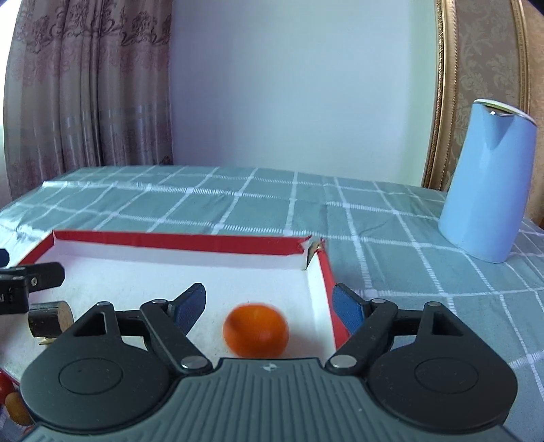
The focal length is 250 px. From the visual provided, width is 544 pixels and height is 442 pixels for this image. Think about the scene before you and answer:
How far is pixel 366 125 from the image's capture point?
0.877 m

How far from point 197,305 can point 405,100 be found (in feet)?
3.249

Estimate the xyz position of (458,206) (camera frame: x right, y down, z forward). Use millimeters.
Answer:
(292, -32, 313)

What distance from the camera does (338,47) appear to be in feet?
2.552

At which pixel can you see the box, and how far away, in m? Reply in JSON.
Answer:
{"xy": [177, 242], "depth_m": 0.245}

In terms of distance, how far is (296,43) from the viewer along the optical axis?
2.719 ft

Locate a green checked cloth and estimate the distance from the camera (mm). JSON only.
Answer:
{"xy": [238, 201], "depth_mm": 410}

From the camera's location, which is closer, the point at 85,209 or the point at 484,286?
the point at 484,286

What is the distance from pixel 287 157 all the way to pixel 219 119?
37.7cm

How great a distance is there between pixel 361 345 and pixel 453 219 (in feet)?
1.223

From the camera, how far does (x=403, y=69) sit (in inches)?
28.08

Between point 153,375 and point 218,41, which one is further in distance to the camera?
point 218,41

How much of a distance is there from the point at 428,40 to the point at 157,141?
53.35 inches

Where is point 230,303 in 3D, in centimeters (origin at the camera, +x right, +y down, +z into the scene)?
(-3.5, 6.5, 21.1)

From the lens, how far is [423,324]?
0.070m

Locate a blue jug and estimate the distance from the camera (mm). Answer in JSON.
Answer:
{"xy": [486, 184], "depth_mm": 259}

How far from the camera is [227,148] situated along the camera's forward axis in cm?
115.2

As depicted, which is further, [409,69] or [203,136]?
[203,136]

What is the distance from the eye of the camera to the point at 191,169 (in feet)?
1.873

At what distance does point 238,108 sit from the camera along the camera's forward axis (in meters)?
1.048

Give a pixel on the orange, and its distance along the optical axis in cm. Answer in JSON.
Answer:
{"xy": [256, 330], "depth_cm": 15.1}
